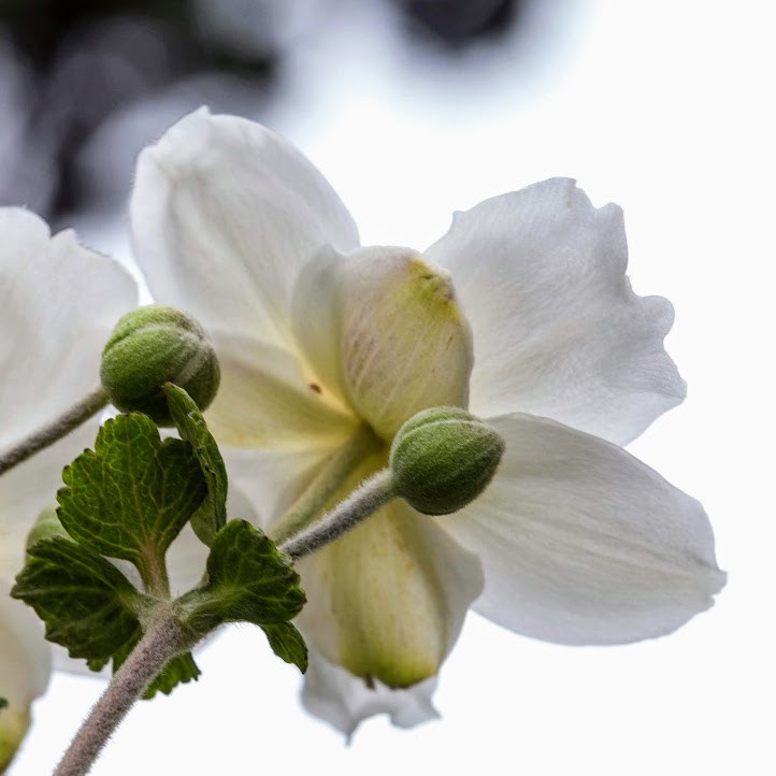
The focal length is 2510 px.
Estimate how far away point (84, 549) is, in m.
0.258
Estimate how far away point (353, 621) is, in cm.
29.5
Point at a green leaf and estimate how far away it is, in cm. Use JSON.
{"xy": [91, 608], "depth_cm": 26.2}
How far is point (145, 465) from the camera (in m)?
0.252
